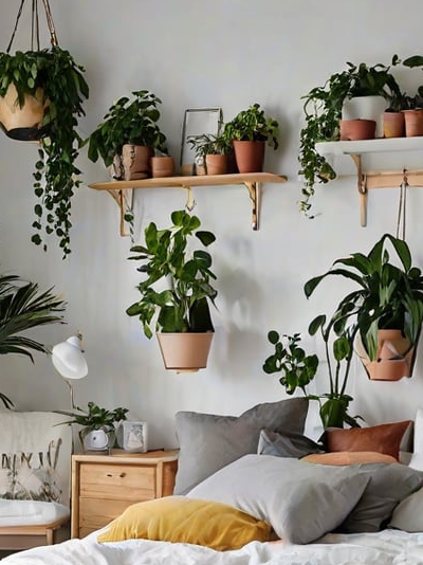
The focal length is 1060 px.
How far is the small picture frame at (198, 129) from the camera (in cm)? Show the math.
Opposite edges: (204, 108), (198, 174)
True size ≈ 29.1 cm
Apparent size = √((204 − 198)² + (174 − 108)²) = 66 px
Depth = focal length × true size ÷ apparent size = 1060 × 29.1 ÷ 66 = 467.4 cm
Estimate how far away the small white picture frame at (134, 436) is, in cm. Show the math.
Opposite edges: (134, 420), (134, 453)
True size ≈ 14.1 cm
Apparent size = 453 − 420 = 33 px
Depth = focal length × true size ÷ apparent size = 1060 × 14.1 ÷ 33 = 452.9 cm
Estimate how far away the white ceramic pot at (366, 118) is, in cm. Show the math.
Opposite edges: (341, 109), (385, 109)
True size ≈ 17.2 cm
Apparent size = 385 − 341 = 44 px
Depth = focal length × true size ÷ apparent size = 1060 × 17.2 ÷ 44 = 414.4 cm
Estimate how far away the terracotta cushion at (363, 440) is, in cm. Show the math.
Opposite edges: (325, 448), (413, 438)
True size ≈ 33.2 cm
Apparent size = √((413 − 325)² + (448 − 438)²) = 89 px
Depth = focal length × true size ÷ apparent size = 1060 × 33.2 ÷ 89 = 395.4 cm
